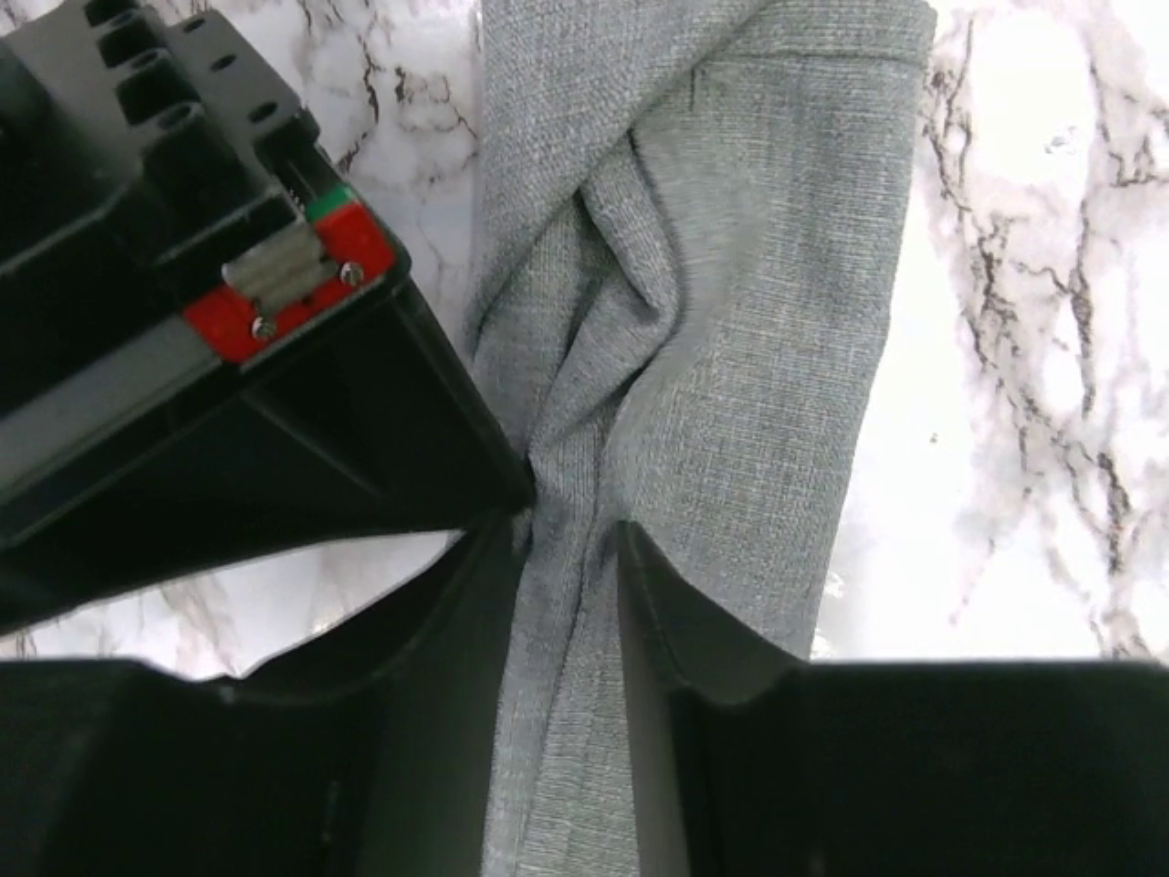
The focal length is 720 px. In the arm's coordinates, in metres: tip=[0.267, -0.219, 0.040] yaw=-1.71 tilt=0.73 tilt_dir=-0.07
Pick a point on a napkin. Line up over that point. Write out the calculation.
Napkin: pixel (749, 274)
Where the gripper would land: (565, 520)
Gap right in the picture ≈ 0.041 m
Gap up in the picture ≈ 0.054 m
Picture right, in the arm's axes = (cos(yaw), sin(yaw)) = (cos(-1.71), sin(-1.71)) = (-0.139, -0.990)
Picture up, in the arm's axes = (-sin(yaw), cos(yaw)) = (0.990, -0.139)
Move = gap right × picture right + gap up × picture up = 0.041 × (-0.139, -0.990) + 0.054 × (0.990, -0.139) = (0.048, -0.048) m
Target = tip + move = (0.267, -0.219) + (0.048, -0.048) = (0.315, -0.267) m
Length of the move = √(0.048² + (-0.048)²) = 0.068 m
Lined up before moving (within 0.02 m)? 0.068 ≥ 0.02, so no
